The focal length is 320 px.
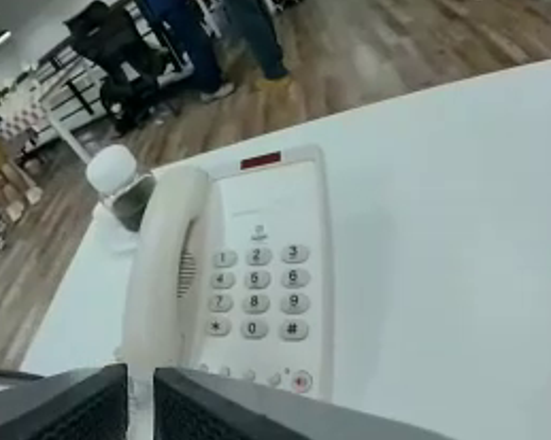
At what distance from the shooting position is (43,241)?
73.64 inches

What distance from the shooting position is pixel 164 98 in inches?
107.95

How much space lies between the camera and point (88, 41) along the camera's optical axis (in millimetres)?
1755

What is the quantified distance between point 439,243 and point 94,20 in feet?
7.452

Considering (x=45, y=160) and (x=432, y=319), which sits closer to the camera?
(x=432, y=319)

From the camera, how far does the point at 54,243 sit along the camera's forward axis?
180.8 cm

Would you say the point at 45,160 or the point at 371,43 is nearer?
the point at 371,43

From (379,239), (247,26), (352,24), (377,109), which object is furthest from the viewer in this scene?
(352,24)

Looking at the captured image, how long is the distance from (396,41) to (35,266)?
9.281 feet

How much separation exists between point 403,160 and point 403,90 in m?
1.583

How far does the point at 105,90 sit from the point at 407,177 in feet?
8.685

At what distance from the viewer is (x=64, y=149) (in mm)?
2896

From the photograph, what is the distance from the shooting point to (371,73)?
1.891 metres

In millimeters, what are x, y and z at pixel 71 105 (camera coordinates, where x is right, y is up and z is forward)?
(-2248, 1370, 3026)

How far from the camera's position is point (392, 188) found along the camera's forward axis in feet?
1.033

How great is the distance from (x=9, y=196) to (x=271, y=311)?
2997 mm

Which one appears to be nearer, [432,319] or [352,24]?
[432,319]

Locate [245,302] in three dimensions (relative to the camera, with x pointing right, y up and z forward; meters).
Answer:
(-0.021, -0.064, 0.251)

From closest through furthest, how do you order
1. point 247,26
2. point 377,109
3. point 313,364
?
point 313,364 → point 377,109 → point 247,26

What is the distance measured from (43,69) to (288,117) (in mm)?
2571

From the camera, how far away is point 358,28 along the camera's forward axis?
2345 millimetres

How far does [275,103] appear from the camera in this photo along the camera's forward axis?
202.9 centimetres

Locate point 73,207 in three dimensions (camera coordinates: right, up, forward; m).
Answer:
(-1.467, 0.091, 2.042)
